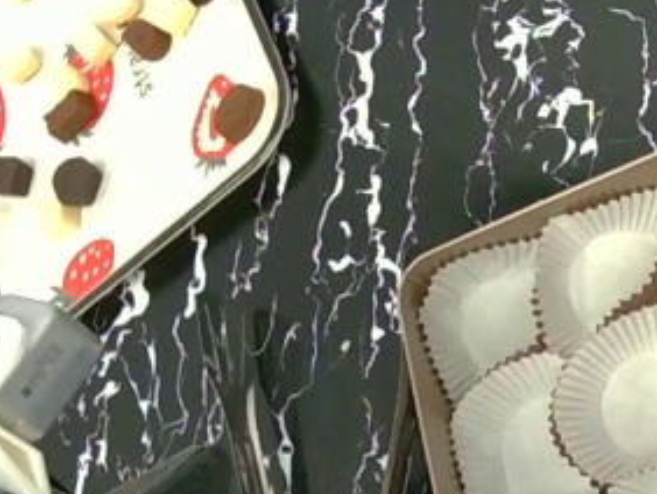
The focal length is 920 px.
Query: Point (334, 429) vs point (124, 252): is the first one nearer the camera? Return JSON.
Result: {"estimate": true}
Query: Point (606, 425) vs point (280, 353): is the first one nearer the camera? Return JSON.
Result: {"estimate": true}
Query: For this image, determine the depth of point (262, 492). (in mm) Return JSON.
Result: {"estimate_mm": 506}
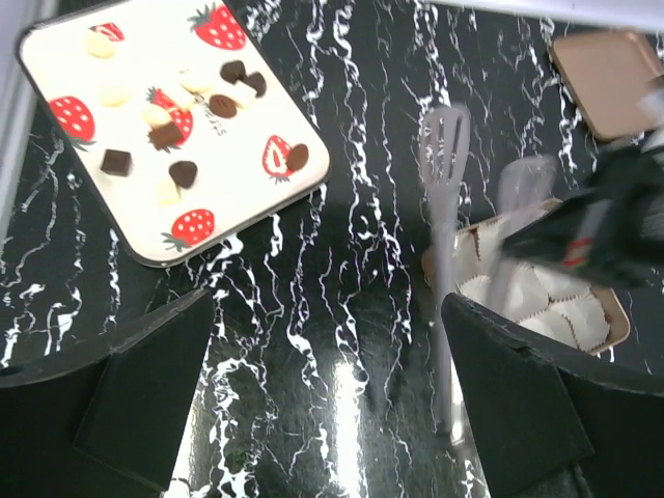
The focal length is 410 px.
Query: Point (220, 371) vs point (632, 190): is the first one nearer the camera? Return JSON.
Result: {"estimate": false}
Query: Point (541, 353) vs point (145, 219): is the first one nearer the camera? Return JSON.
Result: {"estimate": true}
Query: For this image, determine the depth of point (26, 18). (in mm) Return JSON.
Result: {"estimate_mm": 508}
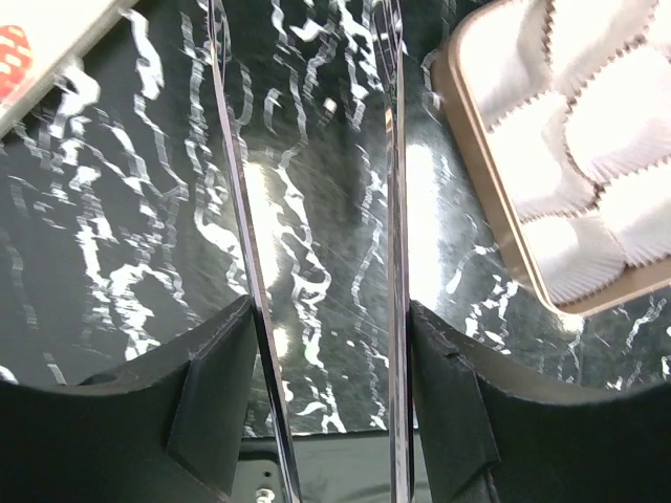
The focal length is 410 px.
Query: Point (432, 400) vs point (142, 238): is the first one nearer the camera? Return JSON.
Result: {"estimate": true}
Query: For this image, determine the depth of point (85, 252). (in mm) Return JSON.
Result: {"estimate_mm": 305}
